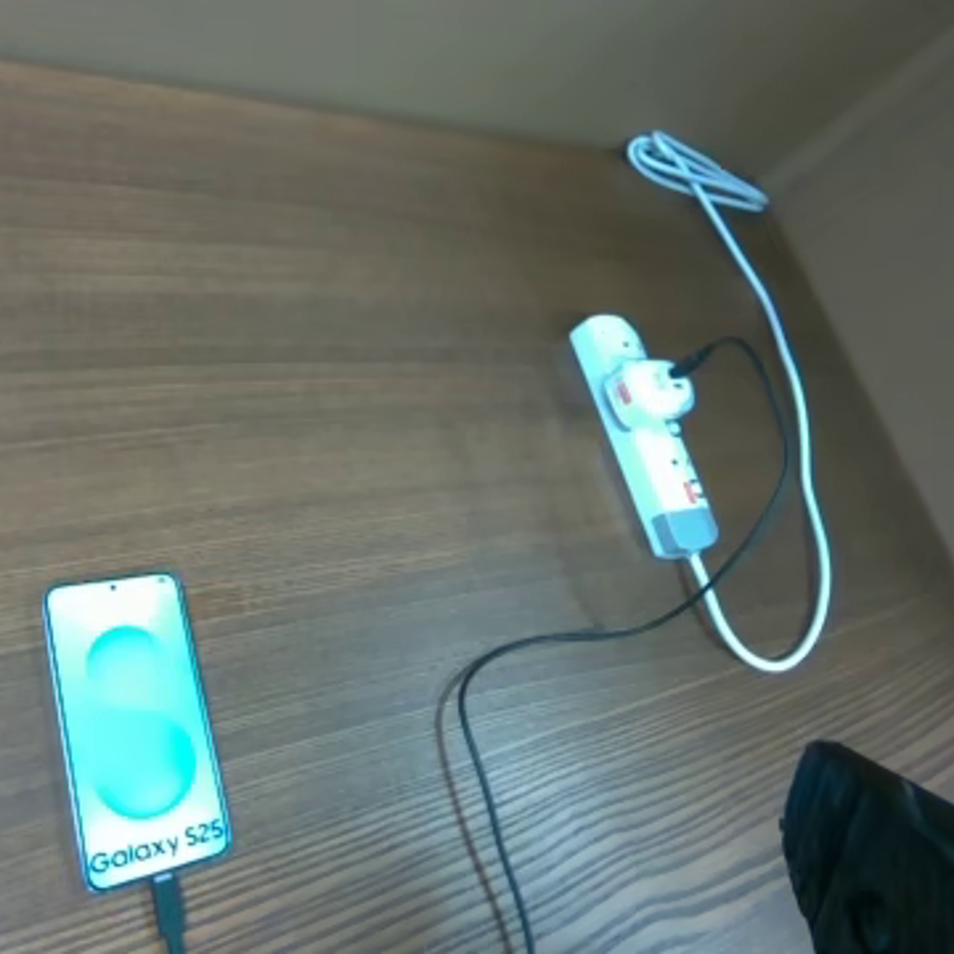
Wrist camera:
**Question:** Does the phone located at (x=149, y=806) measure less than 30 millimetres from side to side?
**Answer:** no

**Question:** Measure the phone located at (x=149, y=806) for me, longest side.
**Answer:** 142 millimetres

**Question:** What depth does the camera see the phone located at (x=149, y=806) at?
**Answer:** 410 millimetres

